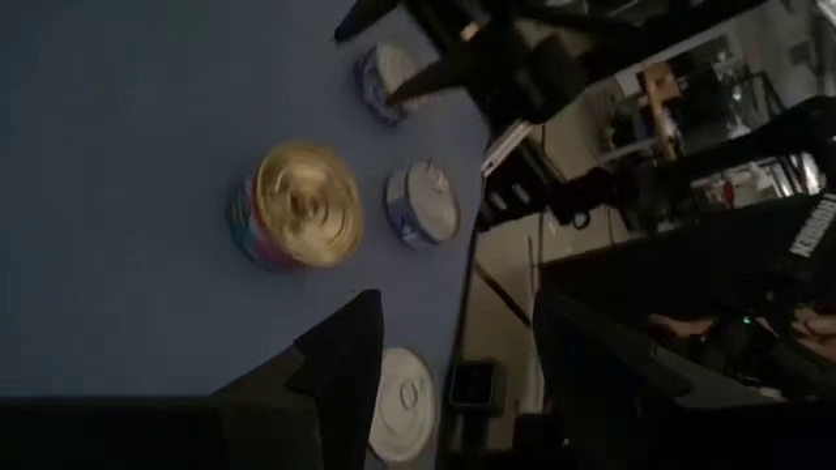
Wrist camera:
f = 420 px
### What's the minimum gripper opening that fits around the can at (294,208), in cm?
8.6 cm.

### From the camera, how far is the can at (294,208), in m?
0.264 m.

